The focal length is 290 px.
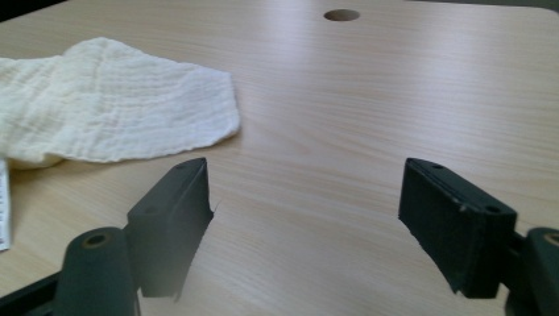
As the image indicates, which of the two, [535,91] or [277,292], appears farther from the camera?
[535,91]

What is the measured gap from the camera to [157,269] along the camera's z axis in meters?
0.066

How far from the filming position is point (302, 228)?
0.520 feet

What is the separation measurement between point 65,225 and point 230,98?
152mm

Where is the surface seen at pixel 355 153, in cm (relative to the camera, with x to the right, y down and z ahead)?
(5.3, -0.3, 19.8)

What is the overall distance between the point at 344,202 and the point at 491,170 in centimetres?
9.6

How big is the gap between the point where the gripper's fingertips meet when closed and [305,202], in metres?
0.062

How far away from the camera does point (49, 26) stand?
457 mm

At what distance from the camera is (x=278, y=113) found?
0.237 metres

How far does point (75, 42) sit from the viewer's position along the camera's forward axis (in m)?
0.395

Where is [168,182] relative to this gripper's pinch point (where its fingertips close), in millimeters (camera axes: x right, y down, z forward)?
(-40, 0, -33)

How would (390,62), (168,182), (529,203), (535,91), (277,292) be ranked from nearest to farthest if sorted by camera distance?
(168,182)
(277,292)
(529,203)
(535,91)
(390,62)

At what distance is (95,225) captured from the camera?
0.168m

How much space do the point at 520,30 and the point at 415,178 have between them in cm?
34.5

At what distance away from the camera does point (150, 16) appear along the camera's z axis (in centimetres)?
45.2

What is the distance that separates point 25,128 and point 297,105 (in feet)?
0.674

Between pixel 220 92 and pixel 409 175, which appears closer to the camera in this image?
pixel 409 175

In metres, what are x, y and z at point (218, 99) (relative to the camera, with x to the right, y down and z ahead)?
(-0.055, -0.052, 0.258)

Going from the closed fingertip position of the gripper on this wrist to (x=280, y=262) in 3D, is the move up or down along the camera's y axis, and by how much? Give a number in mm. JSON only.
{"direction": "down", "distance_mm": 47}

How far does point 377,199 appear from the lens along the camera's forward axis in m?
0.169

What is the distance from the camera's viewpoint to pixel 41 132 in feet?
0.704

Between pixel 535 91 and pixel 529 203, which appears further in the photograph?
pixel 535 91

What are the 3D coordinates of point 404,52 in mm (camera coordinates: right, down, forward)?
(131, -111, 299)

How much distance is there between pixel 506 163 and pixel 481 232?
0.491 feet

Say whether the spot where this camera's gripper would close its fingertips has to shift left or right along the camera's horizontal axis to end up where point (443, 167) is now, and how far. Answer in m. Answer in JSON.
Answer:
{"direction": "right", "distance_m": 0.044}

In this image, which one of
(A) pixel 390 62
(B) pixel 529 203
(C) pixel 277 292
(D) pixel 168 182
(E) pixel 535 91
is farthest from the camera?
(A) pixel 390 62
